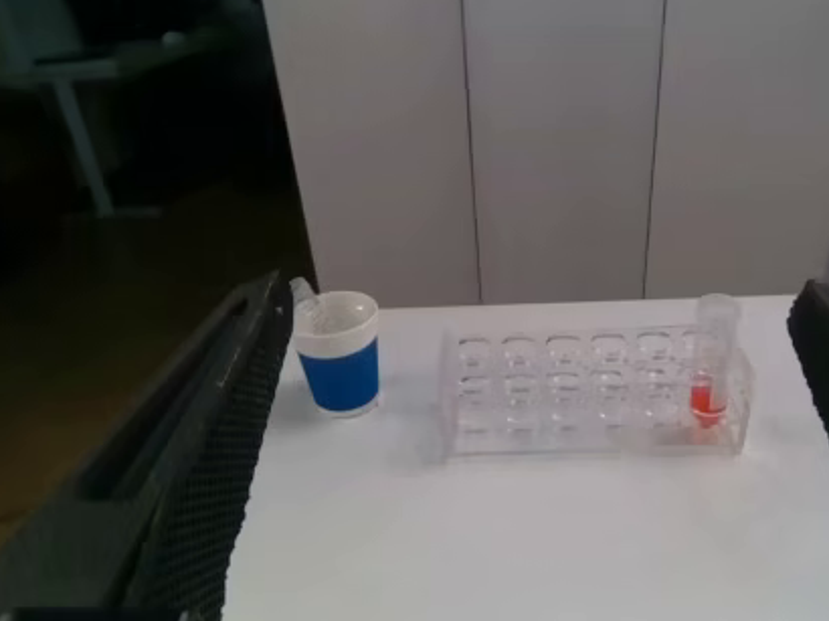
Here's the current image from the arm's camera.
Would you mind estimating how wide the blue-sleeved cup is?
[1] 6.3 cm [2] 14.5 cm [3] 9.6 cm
1

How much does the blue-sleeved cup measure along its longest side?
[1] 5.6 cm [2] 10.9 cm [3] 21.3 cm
2

